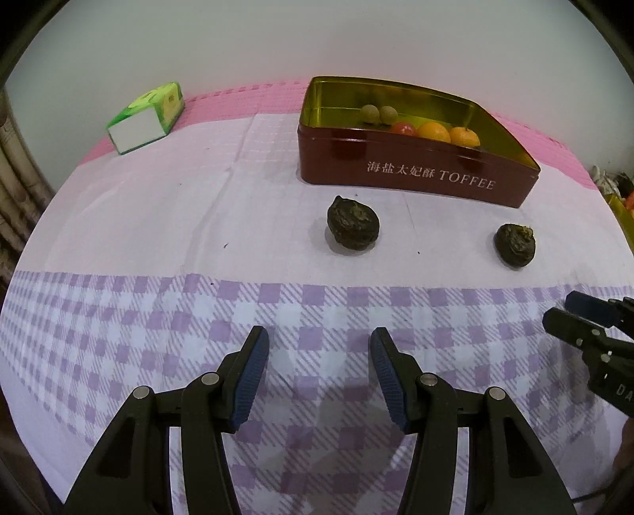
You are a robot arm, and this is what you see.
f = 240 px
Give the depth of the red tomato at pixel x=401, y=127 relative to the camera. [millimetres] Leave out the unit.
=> 200
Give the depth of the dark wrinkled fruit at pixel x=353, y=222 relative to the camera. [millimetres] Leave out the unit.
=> 137
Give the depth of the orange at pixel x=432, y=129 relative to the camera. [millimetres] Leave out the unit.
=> 198
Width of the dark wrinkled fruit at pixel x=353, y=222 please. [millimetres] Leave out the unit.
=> 33
